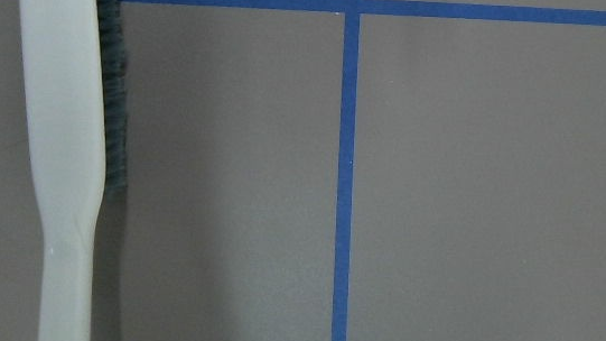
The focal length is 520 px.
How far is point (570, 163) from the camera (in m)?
0.357
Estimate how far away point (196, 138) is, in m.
0.332
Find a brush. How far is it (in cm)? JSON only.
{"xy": [72, 38], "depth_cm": 27.9}
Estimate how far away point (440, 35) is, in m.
0.344
